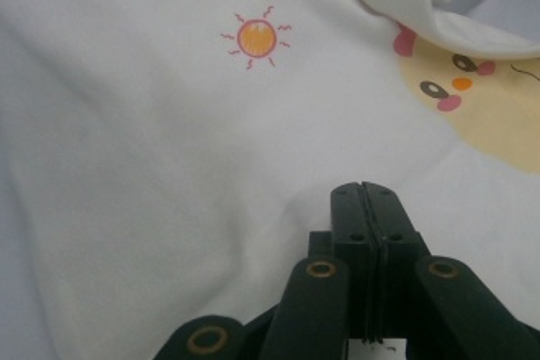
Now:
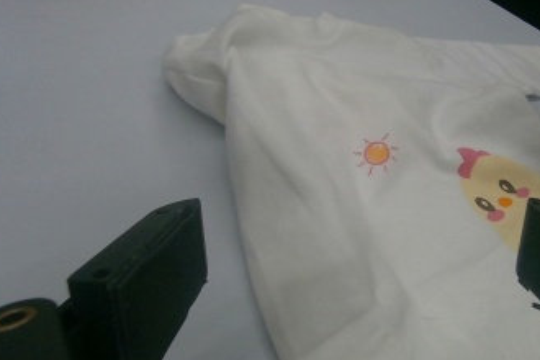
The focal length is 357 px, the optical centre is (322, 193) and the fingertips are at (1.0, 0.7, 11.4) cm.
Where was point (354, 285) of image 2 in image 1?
[194, 247]
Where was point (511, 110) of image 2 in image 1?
out of view
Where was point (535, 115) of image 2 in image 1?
out of view
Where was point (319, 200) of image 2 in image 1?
[126, 105]
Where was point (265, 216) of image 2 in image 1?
[41, 149]
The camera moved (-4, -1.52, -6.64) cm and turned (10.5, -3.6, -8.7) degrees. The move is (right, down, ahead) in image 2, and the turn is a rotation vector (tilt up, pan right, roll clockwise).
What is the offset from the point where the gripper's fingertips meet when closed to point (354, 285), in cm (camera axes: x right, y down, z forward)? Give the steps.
Match in image 1: (194, 247)
Lens distortion: small
Corrected for the turn = (194, 247) rotated by (-10.5, 3.6, 8.7) degrees = (202, 295)
Shift in x = 202 - 354 = -152 px
Pixels from centre = 202 - 322 = -120 px
Depth = (focal length * move right - pixels from centre * move ahead) / shift = (357 * (-4) - (-120) * (-6.64)) / (-152) = (-1428 - 796.8) / (-152) = -2224.8 / (-152) = 14.6 cm
Right of the camera = (x - centre x) * depth / focal length = (354 - 322) * 14.6 / 357 = 1.3 cm
Down from the camera = (y - centre y) * depth / focal length = (285 - 193) * 14.6 / 357 = 3.8 cm
Offset = (right, down, depth) - fingertips = (1.3, 3.8, 14.6) - (1.0, 0.7, 11.4) = (0.3, 3.1, 3.2) cm
Between the fingers? no
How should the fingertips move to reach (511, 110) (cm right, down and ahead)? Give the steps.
Match in image 1: out of view, so can't triangulate
Depth by eye ≈ 27.0 cm
Right of the camera = (x - centre x) * depth / focal length = (511 - 322) * 27.0 / 357 = 14.3 cm
Down from the camera = (y - centre y) * depth / focal length = (110 - 193) * 27.0 / 357 = -6.3 cm
Offset = (right, down, depth) - fingertips = (14.3, -6.3, 27.0) - (1.0, 0.7, 11.4) = (13.3, -7.0, 15.6) cm
Between the fingers? no
